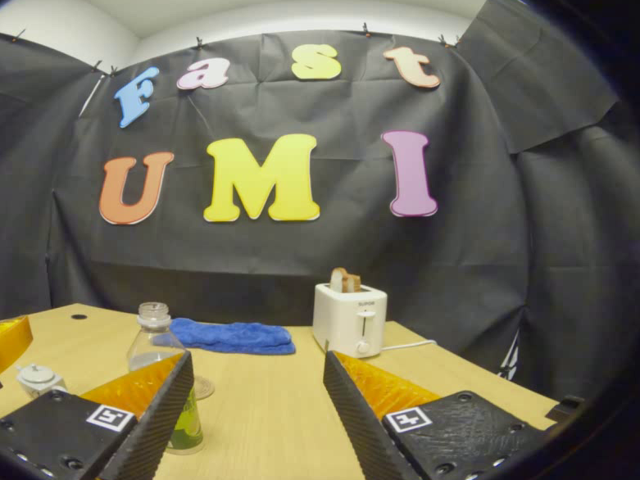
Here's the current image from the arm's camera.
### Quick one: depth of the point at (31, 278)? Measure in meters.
Close to 0.555 m.

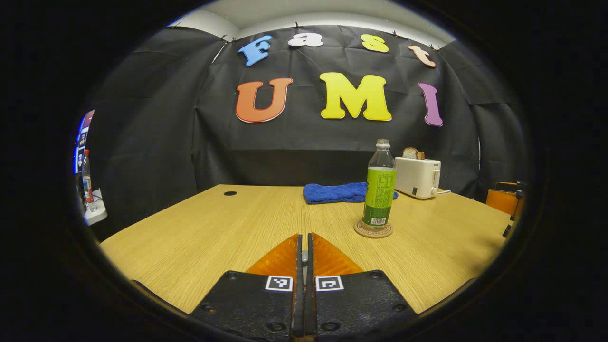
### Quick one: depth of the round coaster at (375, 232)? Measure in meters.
Close to 0.261 m.

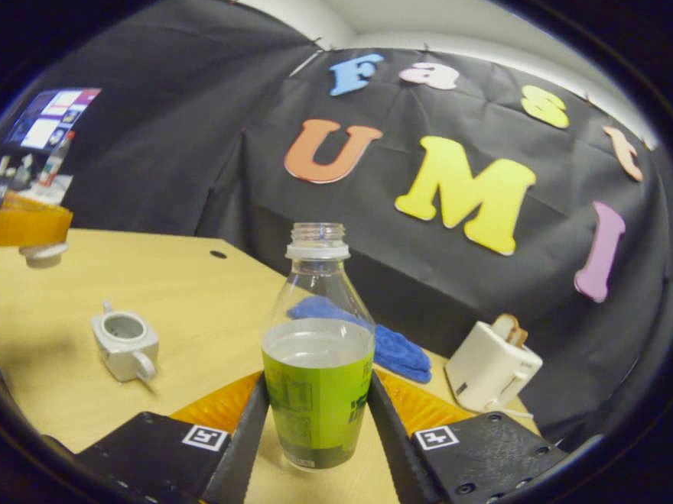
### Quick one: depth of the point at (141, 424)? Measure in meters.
Close to 0.045 m.

